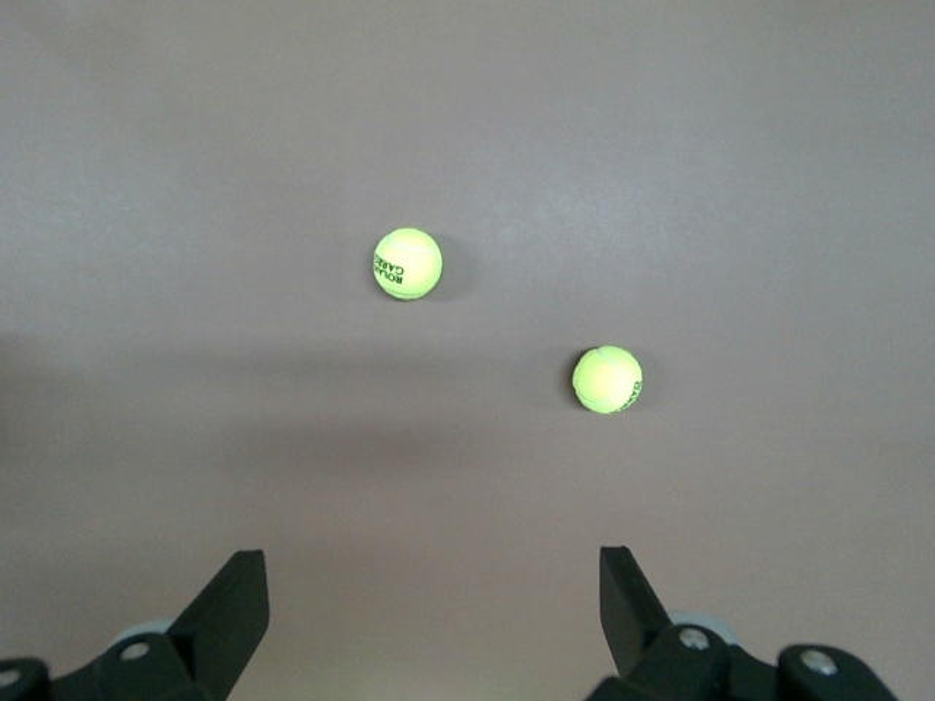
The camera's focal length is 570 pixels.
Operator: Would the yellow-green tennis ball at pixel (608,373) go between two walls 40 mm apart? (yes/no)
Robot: no
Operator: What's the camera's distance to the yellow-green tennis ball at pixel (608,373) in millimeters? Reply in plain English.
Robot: The z-distance from the camera to the yellow-green tennis ball at pixel (608,373) is 545 mm.
